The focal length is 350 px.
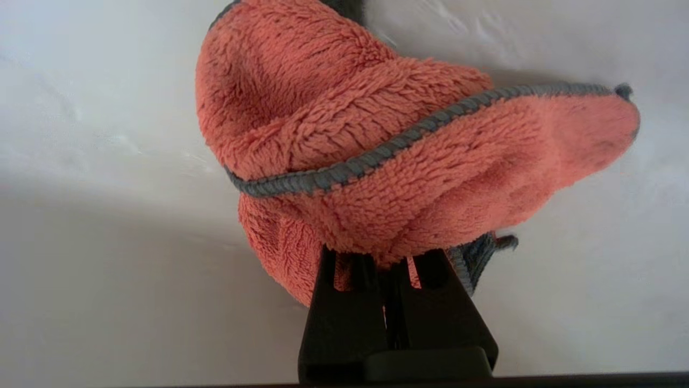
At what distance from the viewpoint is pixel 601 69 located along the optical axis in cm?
16.4

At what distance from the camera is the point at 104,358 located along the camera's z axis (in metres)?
0.146

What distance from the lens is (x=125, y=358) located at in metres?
0.149

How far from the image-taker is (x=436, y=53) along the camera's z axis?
0.528 feet

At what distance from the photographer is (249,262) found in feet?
0.652

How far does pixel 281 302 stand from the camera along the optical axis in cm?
19.1

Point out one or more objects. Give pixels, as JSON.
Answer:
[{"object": "orange-coral towel", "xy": [376, 134]}]

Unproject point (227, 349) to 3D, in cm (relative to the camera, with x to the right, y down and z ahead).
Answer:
(-5.7, 7.4, 16.5)

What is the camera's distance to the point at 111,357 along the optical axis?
5.82 inches

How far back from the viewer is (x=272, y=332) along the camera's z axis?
17.9 centimetres

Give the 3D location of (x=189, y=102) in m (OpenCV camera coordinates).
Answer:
(-0.075, -0.045, 0.166)
